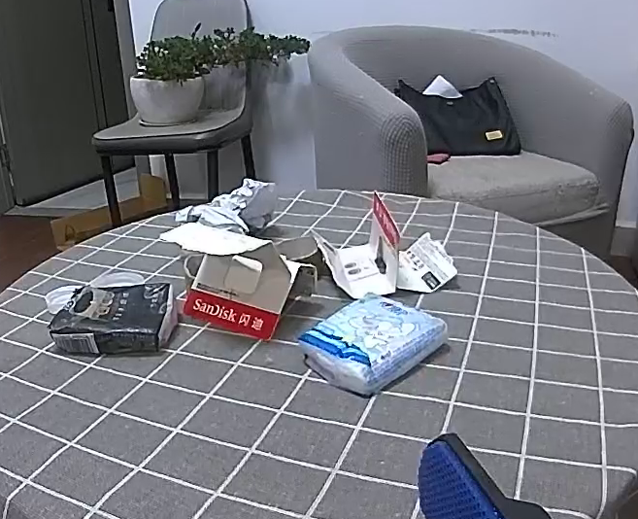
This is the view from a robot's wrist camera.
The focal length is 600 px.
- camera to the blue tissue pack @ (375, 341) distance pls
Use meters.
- Somewhere near 0.322 m.
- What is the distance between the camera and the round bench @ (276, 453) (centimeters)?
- Maybe 26.3 cm.
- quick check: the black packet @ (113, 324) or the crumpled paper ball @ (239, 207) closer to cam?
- the black packet
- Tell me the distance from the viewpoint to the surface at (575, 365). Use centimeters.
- I'd estimate 32.1 cm.
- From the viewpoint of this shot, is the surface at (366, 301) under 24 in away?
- yes
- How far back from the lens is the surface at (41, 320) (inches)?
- I'd estimate 15.2 in.
